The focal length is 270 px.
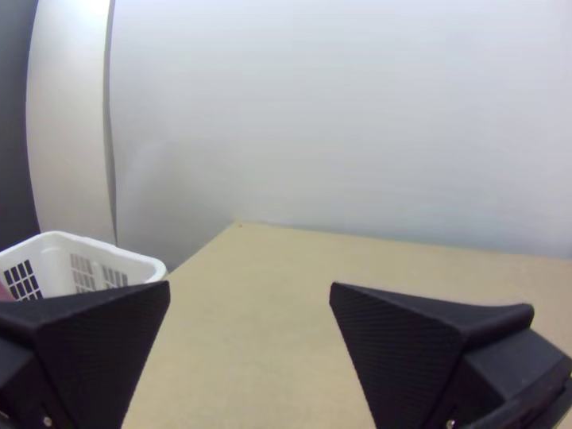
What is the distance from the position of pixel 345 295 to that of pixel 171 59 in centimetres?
64.9

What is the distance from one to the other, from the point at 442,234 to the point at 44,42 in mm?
1359

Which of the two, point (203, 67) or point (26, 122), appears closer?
point (203, 67)

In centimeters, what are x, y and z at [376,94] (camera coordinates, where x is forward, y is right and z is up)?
(49.2, 18.6, 23.6)

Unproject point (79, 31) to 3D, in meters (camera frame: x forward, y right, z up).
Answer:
(0.512, -0.601, 0.576)

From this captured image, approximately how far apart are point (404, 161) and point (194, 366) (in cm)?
51.3

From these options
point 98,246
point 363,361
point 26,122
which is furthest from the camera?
point 26,122

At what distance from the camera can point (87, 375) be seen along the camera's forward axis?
0.04 meters

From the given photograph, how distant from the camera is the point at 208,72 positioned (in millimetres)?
529

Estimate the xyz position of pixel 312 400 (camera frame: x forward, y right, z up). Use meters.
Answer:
(0.174, 0.025, -0.140)

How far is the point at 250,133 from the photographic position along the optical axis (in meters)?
0.56

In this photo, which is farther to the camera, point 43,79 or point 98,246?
point 43,79

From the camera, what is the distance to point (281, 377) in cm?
19.4

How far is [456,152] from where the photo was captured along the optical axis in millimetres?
493

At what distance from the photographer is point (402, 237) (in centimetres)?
55.9

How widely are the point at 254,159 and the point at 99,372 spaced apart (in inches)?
21.56

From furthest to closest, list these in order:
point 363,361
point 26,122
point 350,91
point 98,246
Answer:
point 26,122 → point 350,91 → point 98,246 → point 363,361

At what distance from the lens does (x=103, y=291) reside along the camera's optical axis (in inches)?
2.56

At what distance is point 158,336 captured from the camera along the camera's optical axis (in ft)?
0.72

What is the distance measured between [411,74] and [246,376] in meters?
0.57

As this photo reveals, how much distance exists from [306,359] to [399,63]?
1.764ft

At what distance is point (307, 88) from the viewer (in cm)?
51.0

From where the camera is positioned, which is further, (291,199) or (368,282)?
(291,199)
